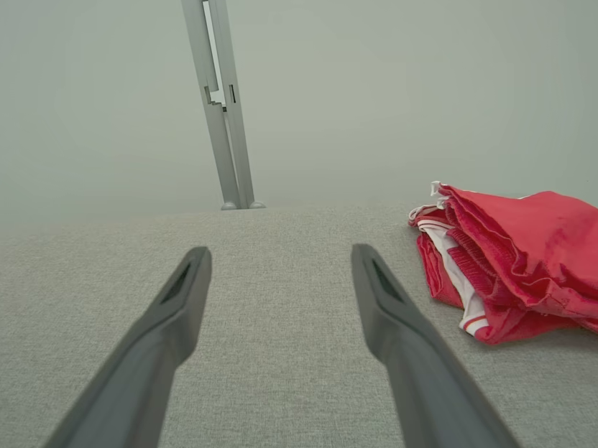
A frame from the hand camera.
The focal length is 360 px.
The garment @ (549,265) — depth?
Estimated at 10.5 inches.
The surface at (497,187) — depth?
Estimated at 31.5 inches.
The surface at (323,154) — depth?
Estimated at 30.3 inches.
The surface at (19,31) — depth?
Estimated at 25.7 inches.
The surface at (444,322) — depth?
Estimated at 11.8 inches.
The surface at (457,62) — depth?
Estimated at 26.7 inches.
